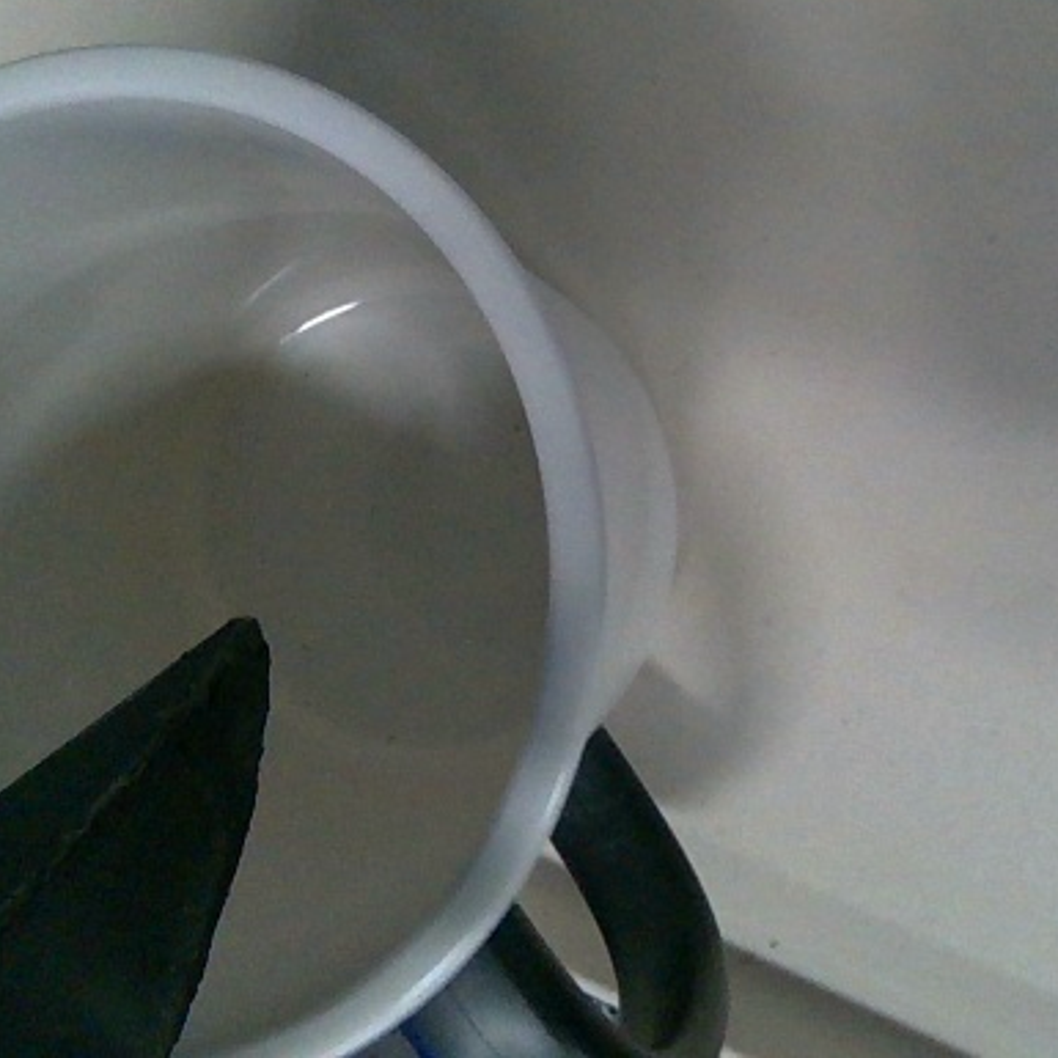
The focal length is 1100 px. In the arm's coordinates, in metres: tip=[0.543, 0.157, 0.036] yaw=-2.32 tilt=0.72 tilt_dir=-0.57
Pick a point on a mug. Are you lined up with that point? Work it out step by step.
Mug: pixel (42, 438)
Going straight down, the gripper lands at: (746, 641)
Gap right in the picture ≈ -0.084 m
Gap up in the picture ≈ 0.024 m
Picture right, in the arm's axes = (cos(yaw), sin(yaw)) = (cos(-2.32), sin(-2.32)) = (-0.681, -0.732)
Picture up, in the arm's axes = (-sin(yaw), cos(yaw)) = (0.732, -0.681)
Move = gap right * picture right + gap up * picture up = -0.084 * (-0.681, -0.732) + 0.024 * (0.732, -0.681) = (0.075, 0.045) m
Goal = tip + move = (0.543, 0.157) + (0.075, 0.045) = (0.618, 0.202) m
Distance to move = sqrt(0.075^2 + 0.045^2) = 0.087 m
Lined up (within 0.02 m)? 0.087 >= 0.02, so no
